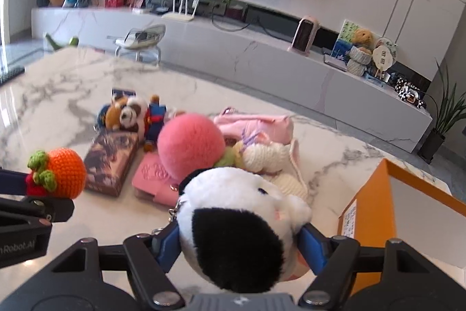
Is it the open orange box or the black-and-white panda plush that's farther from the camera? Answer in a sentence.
The open orange box, it's more distant.
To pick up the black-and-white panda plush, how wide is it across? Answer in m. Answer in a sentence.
I'd put it at 0.057 m.
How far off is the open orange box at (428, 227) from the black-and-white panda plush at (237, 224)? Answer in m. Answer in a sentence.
That's roughly 0.334 m.
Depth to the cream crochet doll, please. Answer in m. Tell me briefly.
Around 0.286 m.
